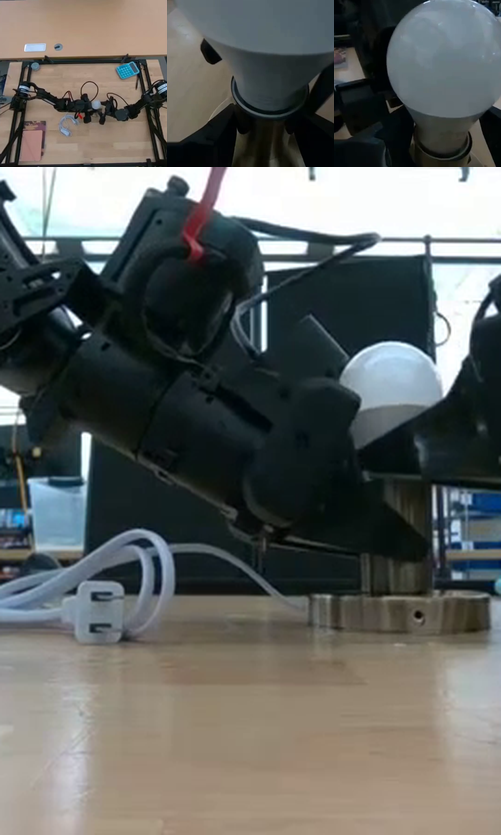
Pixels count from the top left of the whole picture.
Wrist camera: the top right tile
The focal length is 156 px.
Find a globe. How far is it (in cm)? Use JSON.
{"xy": [449, 58], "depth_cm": 5.9}
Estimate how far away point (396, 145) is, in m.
0.072
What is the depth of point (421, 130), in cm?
8.5
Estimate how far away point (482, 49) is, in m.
0.061
